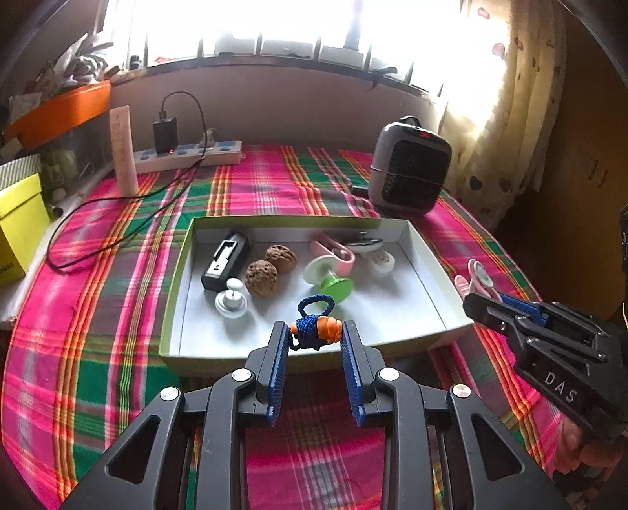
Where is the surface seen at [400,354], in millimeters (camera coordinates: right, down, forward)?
(69, 71, 177)

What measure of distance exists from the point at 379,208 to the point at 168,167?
0.378 m

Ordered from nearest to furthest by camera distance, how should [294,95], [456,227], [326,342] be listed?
[326,342], [456,227], [294,95]

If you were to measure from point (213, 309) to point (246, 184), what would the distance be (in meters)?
0.223

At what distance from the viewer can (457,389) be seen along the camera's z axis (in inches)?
2.59

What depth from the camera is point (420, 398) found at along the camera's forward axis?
0.212 ft

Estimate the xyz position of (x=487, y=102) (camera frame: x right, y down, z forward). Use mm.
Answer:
(530, -501, 466)

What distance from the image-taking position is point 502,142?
51.2 centimetres

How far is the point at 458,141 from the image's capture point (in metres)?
0.594

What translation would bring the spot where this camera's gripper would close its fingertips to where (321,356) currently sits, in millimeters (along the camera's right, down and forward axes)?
(5, 21, 13)

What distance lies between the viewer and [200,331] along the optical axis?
0.170 m

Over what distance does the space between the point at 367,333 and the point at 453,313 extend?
3.48 inches

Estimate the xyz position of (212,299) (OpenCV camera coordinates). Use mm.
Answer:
(-87, 28, 193)

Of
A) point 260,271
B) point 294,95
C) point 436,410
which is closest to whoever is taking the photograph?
point 436,410

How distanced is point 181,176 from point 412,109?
24.81 inches

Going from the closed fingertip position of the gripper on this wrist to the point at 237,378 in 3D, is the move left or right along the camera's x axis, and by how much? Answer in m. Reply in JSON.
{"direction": "left", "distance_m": 0.026}

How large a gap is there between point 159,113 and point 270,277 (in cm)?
41.2

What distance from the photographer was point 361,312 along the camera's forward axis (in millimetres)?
210

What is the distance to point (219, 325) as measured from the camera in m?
0.178

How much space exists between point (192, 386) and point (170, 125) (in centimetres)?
43.1

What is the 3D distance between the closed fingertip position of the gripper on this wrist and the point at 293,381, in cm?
5.6

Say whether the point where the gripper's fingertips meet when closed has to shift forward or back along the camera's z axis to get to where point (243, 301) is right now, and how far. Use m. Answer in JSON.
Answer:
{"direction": "forward", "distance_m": 0.056}

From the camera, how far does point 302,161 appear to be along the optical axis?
44.6 cm

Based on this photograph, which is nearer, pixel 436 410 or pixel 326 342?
pixel 436 410

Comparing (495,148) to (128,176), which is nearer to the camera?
(128,176)

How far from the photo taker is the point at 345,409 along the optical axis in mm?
149

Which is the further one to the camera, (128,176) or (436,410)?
(128,176)
